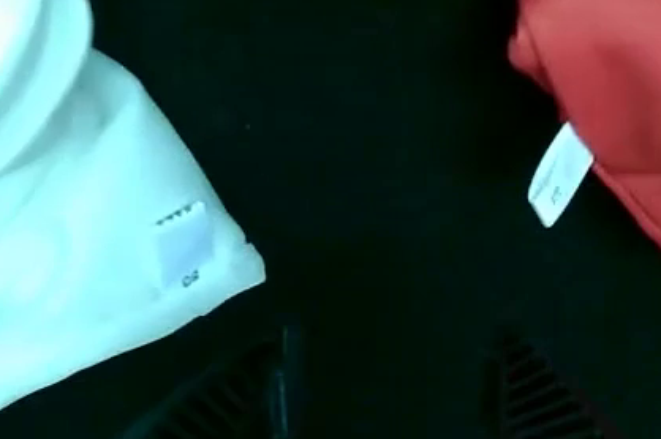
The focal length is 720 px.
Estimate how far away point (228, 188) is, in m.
0.169
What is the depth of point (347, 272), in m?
0.190
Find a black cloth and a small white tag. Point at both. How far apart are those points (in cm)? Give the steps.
Black cloth: at (315, 32), depth ≈ 14.5 cm
Small white tag: at (181, 231), depth ≈ 14.0 cm
Offset in the image plane ≈ 4.8 cm
Depth offset = 14.5 - 14.0 = 0.5 cm
Straight-line distance = √(offset in the image plane² + depth offset²) = √(4.8² + 0.5²) = 4.8 cm
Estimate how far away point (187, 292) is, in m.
0.146
